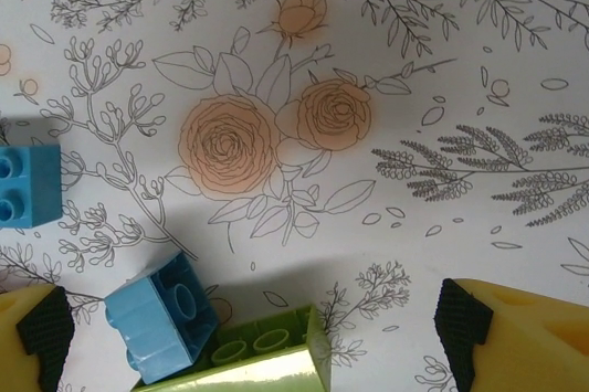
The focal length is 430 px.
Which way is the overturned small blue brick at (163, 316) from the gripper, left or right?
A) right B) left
B
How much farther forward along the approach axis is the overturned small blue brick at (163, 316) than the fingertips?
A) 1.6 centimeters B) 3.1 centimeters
B
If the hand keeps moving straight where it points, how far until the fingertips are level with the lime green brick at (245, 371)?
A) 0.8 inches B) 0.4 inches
A
